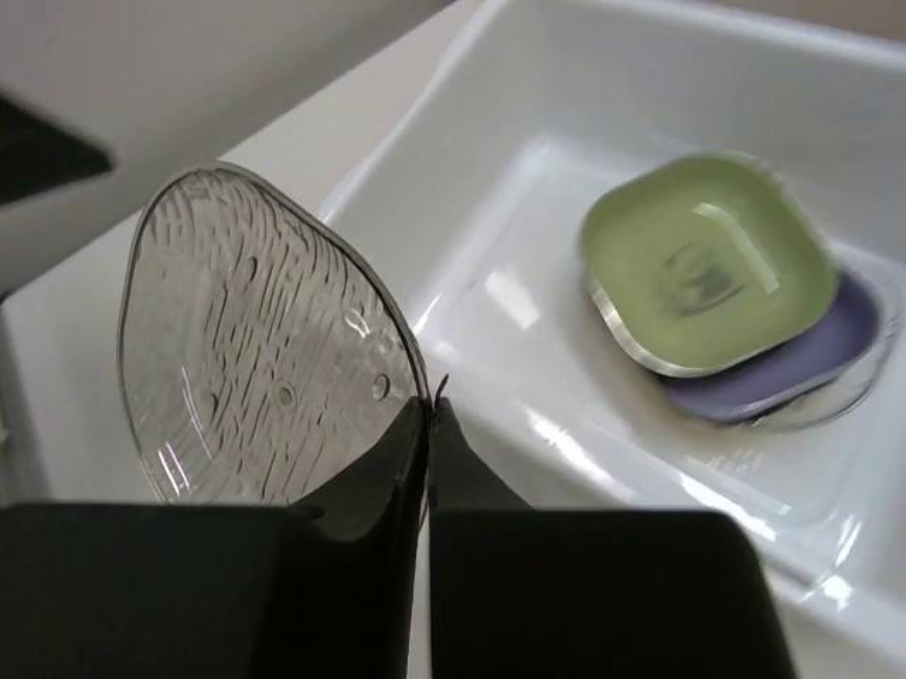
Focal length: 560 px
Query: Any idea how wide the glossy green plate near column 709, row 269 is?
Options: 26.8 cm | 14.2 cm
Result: 14.2 cm
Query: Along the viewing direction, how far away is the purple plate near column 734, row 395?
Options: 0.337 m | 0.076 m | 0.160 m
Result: 0.337 m
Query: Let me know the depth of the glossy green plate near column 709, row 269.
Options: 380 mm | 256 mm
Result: 380 mm
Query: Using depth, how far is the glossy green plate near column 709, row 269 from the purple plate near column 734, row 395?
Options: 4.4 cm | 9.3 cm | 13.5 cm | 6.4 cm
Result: 9.3 cm
